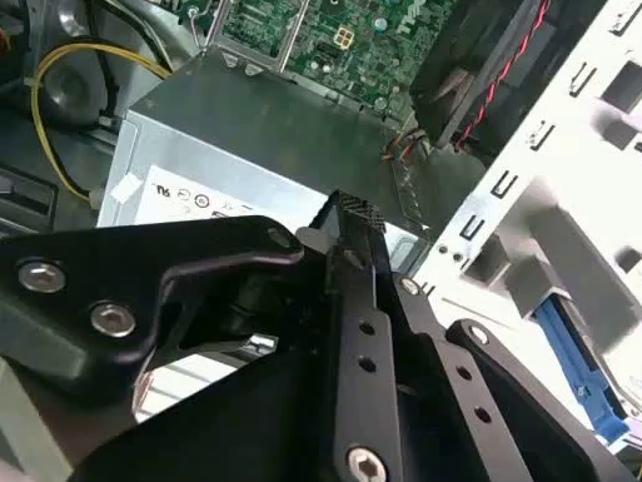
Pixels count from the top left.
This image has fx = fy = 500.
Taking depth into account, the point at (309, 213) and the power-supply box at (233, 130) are 5 centimetres apart.
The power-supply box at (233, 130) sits 23 centimetres from the camera.
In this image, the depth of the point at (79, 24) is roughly 32 centimetres.
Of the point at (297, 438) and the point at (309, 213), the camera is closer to the point at (297, 438).
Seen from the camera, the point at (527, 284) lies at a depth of 40 centimetres.
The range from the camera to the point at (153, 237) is 9 centimetres.
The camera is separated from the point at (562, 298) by 37 centimetres.
